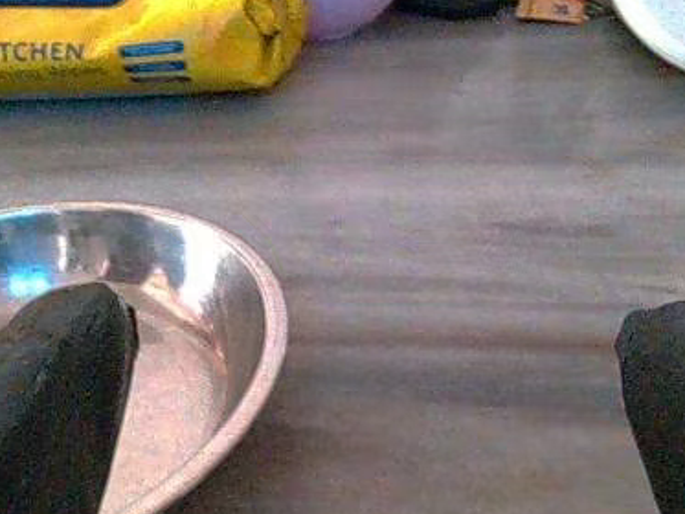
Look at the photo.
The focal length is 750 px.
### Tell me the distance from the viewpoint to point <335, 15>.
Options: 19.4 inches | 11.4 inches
19.4 inches

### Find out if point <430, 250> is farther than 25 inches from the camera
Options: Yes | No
No

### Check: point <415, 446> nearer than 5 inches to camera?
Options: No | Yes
No

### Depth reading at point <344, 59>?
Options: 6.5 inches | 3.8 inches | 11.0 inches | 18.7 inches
18.7 inches

